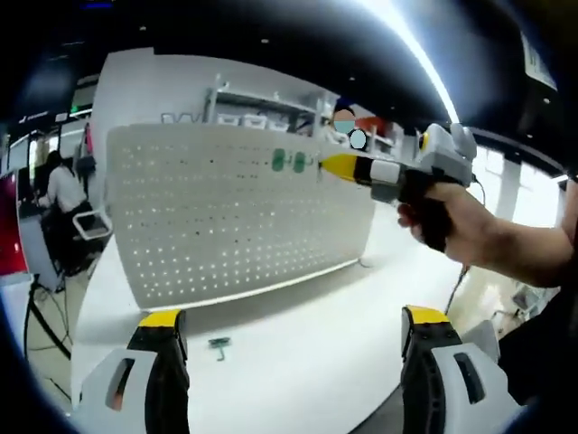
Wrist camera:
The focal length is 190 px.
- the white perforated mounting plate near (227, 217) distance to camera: 34.4 centimetres
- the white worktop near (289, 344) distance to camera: 31.6 centimetres
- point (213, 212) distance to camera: 32.5 centimetres
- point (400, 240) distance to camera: 92.0 centimetres
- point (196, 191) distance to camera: 29.4 centimetres
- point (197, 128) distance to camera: 25.6 centimetres
